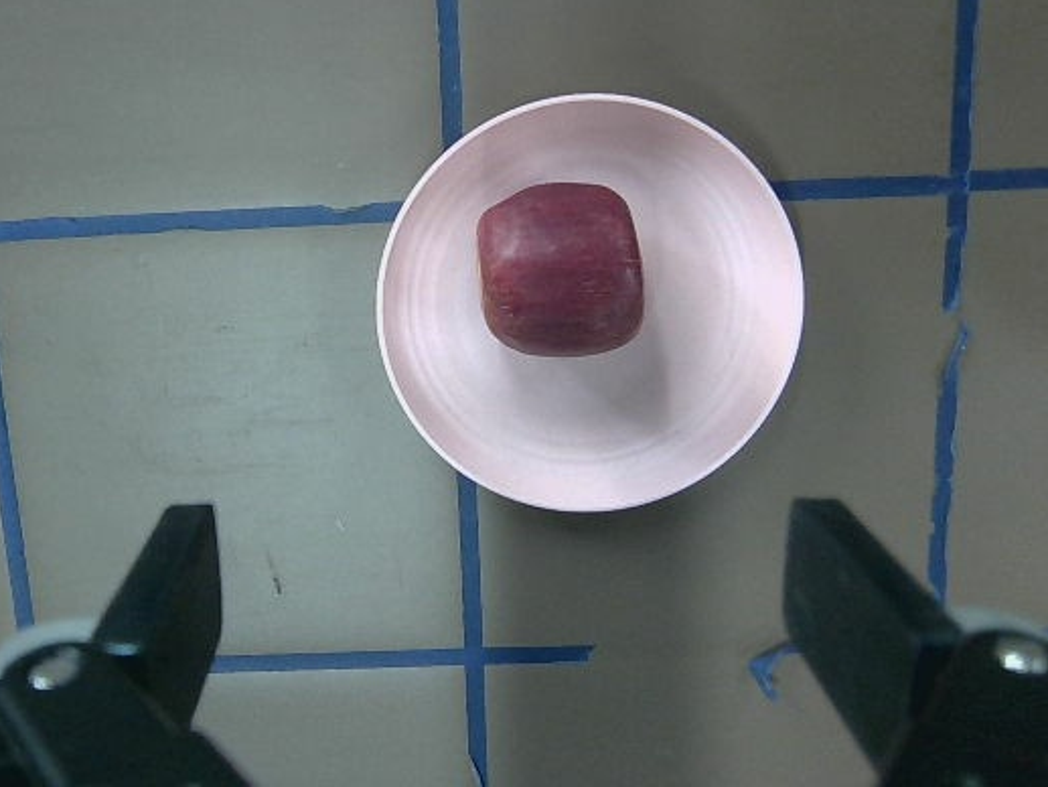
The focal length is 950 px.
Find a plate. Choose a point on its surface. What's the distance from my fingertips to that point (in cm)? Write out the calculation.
Where the fingertips would meet: at (500, 526), depth ≈ 15.9 cm
Plate: at (615, 431), depth ≈ 46.8 cm
Ahead = object depth − fingertip depth = 46.8 − 15.9 = 30.9 cm
Right of the fingertips ≈ 7.9 cm
Down from the fingertips ≈ 2.8 cm
Total distance = √(ahead² + right² + down²) = √(30.9² + 7.9² + 2.8²) = 32.0 cm
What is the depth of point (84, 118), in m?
0.457
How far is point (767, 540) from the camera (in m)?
0.487
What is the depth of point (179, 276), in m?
0.470
